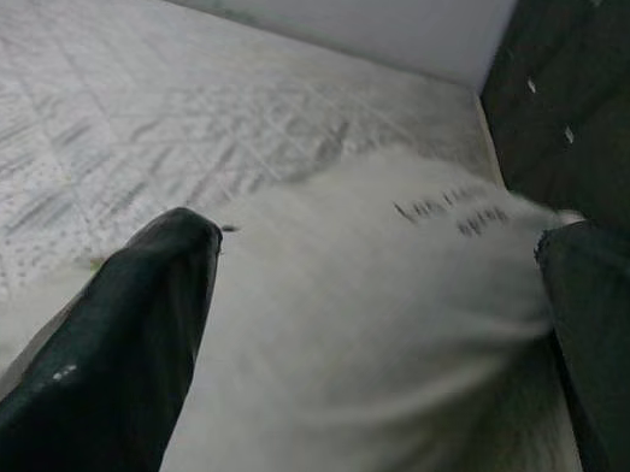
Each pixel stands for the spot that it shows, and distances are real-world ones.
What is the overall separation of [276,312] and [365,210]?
15.3cm

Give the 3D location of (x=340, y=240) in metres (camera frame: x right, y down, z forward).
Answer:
(0.022, 0.003, 0.411)

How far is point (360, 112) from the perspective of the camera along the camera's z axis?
105.0 centimetres

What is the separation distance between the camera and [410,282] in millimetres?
389

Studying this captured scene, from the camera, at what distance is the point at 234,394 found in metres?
0.301

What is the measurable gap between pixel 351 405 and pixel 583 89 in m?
0.604

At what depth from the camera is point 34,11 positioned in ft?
3.646

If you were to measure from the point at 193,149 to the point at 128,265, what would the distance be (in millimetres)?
746

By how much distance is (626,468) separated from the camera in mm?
73

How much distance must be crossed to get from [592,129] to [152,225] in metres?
0.678

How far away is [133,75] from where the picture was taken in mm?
951

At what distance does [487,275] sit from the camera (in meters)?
0.430

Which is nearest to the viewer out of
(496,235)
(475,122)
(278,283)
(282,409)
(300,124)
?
(282,409)

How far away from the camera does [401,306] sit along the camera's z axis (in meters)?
0.372

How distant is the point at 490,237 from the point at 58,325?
17.51 inches

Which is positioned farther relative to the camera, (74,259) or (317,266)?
(74,259)

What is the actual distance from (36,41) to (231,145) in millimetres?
501

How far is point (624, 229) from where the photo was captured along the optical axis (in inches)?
19.48

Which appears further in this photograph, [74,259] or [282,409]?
[74,259]

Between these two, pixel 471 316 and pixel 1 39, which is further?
pixel 1 39

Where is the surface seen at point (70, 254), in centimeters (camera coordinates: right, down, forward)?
(-27.1, 2.0, 56.0)

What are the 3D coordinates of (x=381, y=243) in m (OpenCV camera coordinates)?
(0.057, 0.007, 0.415)

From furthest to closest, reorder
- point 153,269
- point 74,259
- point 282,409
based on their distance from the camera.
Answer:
1. point 74,259
2. point 282,409
3. point 153,269
